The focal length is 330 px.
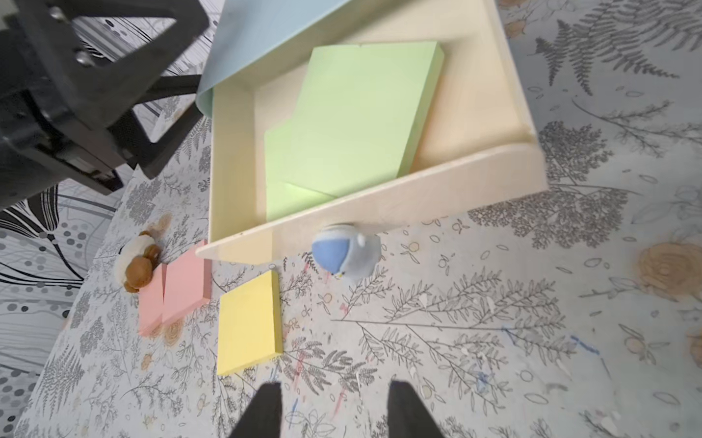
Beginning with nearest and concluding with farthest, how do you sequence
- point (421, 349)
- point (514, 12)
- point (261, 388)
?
1. point (261, 388)
2. point (421, 349)
3. point (514, 12)

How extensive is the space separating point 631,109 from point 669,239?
0.084 metres

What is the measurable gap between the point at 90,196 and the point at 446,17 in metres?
0.774

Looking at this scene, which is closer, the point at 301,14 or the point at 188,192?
the point at 301,14

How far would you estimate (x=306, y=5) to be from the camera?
163 millimetres

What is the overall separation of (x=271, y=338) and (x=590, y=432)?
0.231 meters

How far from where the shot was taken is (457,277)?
242 mm

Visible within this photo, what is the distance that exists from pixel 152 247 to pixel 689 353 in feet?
1.799

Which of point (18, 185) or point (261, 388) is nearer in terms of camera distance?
point (261, 388)

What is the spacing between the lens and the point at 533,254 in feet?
0.731

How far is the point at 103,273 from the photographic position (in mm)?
563

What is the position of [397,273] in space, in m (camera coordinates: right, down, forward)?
(0.037, 0.040, 0.268)

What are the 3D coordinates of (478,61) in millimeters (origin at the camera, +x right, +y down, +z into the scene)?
(59, -69, 156)

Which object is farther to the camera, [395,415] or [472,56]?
[472,56]

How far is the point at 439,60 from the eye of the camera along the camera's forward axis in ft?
0.527

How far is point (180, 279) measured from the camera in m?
0.410

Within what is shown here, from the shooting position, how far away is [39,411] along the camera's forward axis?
0.503 meters

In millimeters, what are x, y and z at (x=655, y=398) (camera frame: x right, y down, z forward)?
(150, 83, 172)

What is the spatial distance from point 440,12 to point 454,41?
0.062 ft

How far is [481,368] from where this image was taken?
8.47 inches

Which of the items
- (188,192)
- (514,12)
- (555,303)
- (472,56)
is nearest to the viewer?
(472,56)

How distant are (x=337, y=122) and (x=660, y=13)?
0.241 m

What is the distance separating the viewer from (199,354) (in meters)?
0.357
